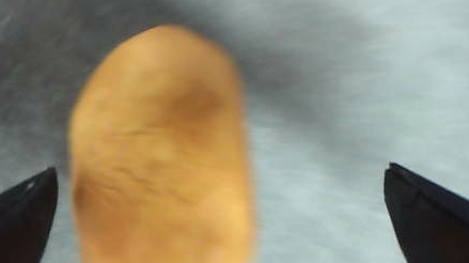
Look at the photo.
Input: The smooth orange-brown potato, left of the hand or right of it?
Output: left
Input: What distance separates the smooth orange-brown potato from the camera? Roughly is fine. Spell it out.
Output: thirteen centimetres
